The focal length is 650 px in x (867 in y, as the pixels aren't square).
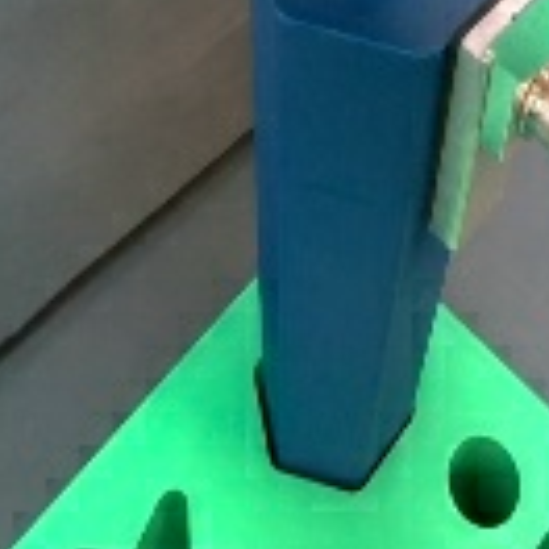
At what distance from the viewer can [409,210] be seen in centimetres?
12.7

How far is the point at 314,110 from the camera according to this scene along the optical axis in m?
0.119

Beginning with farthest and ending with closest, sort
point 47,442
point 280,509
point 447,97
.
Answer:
point 47,442, point 280,509, point 447,97

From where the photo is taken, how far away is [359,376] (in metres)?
0.162

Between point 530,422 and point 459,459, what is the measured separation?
2.4cm

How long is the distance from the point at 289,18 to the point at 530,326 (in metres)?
0.195

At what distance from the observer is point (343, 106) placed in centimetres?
11.6

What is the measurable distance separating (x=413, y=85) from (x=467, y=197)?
2.1 cm

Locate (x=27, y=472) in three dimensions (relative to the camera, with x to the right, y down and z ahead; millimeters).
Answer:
(-96, 58, 265)

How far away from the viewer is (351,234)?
0.134 m

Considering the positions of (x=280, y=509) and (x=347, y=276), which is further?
(x=280, y=509)

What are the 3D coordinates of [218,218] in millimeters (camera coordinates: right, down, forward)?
(-26, -20, 309)

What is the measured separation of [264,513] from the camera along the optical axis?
19.7 cm

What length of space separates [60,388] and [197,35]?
13.3 cm

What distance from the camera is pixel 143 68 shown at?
0.296 meters

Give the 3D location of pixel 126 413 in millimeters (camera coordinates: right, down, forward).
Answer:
(-59, 42, 271)

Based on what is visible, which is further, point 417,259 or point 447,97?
point 417,259

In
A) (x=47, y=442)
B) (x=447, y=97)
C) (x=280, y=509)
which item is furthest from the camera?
(x=47, y=442)

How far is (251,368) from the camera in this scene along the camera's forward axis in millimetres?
219

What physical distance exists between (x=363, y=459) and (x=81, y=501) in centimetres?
8.7

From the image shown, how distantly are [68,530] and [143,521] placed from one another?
2.2cm

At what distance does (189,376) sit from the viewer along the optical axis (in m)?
0.220

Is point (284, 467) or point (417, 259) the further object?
point (284, 467)
